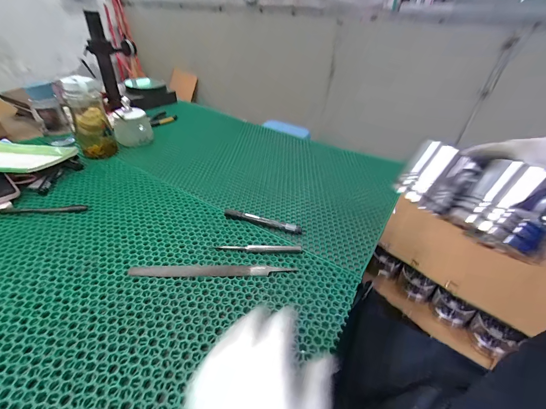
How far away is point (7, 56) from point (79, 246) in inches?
92.15

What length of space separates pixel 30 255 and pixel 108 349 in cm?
22.4

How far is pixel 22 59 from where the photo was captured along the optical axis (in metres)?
1.90

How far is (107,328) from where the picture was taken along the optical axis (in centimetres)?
31.7

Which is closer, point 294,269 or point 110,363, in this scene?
point 110,363

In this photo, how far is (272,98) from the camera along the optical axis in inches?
77.04

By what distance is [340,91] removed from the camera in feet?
5.24

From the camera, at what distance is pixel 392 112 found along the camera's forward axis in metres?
1.66

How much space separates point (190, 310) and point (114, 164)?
468mm

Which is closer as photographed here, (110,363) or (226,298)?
(110,363)

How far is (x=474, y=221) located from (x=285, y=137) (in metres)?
0.67

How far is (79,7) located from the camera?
6.582ft

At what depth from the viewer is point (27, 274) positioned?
0.37 meters

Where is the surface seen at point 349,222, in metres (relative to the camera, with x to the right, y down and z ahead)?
(0.149, 0.035, 0.517)

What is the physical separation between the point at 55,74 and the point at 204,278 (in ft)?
8.67

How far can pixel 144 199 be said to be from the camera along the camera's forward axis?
1.750 ft

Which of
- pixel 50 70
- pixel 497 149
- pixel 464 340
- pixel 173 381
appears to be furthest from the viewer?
pixel 50 70

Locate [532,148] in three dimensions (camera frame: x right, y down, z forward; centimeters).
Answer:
(29.4, -6.3, 30.0)

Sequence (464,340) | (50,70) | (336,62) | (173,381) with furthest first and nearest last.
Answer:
(50,70)
(336,62)
(464,340)
(173,381)

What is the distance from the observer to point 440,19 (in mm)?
1495

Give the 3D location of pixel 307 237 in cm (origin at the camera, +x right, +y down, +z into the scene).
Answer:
(6.1, 5.9, 47.8)

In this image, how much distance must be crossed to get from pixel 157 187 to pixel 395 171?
653 mm

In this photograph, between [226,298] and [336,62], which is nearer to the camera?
[226,298]
